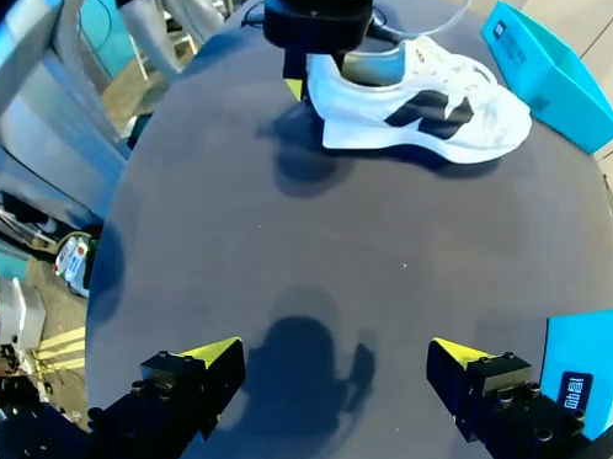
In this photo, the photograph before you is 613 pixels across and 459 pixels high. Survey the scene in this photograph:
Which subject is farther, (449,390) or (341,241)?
(341,241)

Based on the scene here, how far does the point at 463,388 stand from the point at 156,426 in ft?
0.311

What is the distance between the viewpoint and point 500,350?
22.6 cm

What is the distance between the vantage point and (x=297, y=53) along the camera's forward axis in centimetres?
21.7

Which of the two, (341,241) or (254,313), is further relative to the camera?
(341,241)

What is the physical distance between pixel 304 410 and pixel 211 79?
1.588ft

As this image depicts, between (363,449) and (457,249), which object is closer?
(363,449)

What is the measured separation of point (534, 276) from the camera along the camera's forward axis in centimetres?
25.1

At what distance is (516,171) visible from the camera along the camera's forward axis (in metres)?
0.303

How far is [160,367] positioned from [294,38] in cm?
18.2

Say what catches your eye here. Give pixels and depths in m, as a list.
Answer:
- white sneaker [419, 119]: 0.232 m
- tabletop [356, 234]: 0.275 m

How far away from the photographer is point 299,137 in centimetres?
31.5

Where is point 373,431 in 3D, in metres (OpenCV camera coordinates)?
(0.065, 0.214, 0.207)

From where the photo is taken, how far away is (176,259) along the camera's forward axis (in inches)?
10.63

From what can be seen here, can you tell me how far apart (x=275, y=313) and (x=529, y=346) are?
336mm

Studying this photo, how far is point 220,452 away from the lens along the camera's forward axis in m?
0.200

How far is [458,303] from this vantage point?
0.247 metres

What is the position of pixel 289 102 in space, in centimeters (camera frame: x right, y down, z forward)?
(-2.7, -17.9, 33.5)
